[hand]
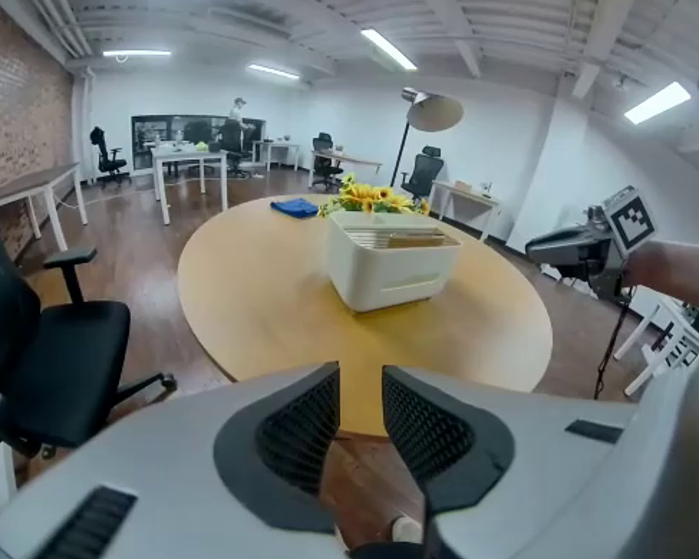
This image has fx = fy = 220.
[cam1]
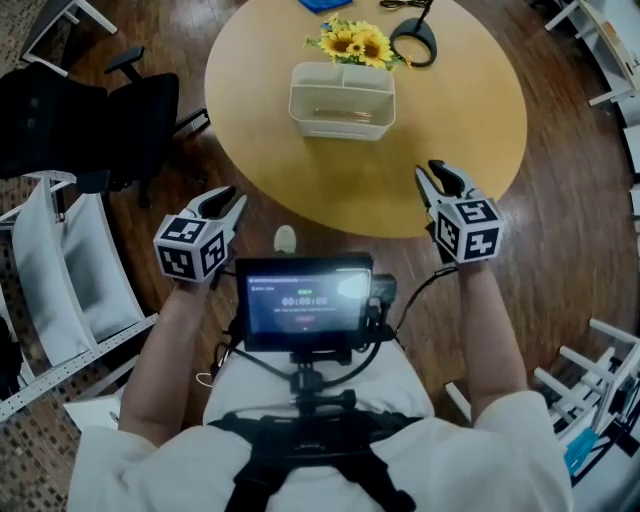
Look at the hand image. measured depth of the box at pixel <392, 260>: 1 ft
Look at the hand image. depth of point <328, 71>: 11 ft
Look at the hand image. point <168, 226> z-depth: 6 ft
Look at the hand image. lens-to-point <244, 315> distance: 1 ft
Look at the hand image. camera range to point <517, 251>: 9 ft
